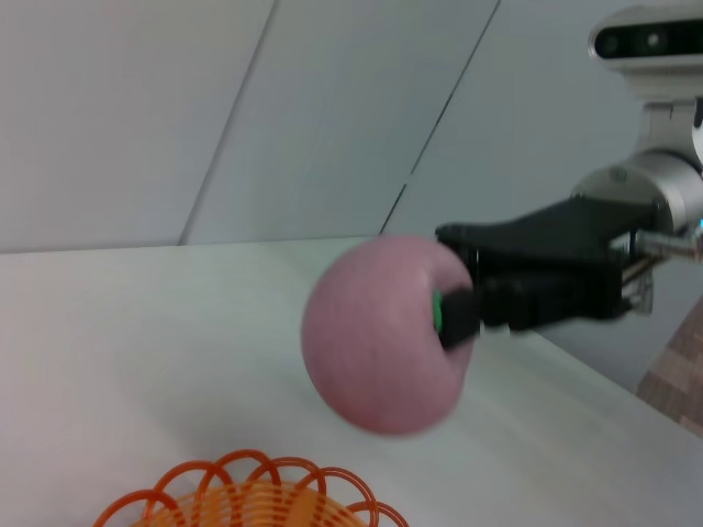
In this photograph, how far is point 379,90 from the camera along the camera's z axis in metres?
0.736

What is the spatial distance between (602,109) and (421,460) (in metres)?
0.528

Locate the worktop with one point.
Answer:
(132, 363)

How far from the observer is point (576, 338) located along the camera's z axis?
2.817ft

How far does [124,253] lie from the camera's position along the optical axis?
0.558 m

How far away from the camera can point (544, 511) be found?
0.489 meters

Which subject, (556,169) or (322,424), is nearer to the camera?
(322,424)

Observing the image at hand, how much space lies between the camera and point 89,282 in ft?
1.619

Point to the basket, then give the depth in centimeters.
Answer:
(258,496), 30.1 centimeters

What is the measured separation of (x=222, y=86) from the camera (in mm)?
547

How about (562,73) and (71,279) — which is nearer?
(71,279)

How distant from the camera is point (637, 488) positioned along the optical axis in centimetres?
59.1

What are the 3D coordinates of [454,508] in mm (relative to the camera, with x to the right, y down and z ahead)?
(72, 159, 441)

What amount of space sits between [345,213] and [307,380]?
0.362m

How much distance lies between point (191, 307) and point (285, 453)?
16.2 cm

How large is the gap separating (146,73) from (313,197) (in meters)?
0.294

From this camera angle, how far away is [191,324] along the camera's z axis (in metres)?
0.504

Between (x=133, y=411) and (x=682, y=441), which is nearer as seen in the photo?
(x=133, y=411)

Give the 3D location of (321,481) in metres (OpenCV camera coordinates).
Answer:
(-0.011, 0.103, 0.322)
